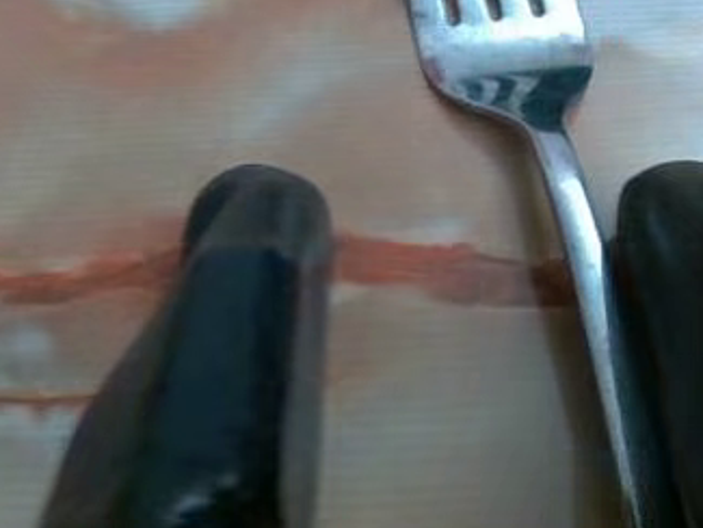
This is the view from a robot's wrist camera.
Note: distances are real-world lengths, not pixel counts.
the point at 457,172 → the point at 306,35 length - 3 cm.
spatial distance the point at 483,516 to the slim steel fork @ 507,11 - 7 cm.
camera-to-slim steel fork @ 507,11 distance - 12 cm.
camera-to-point at 44,85 distance - 12 cm.
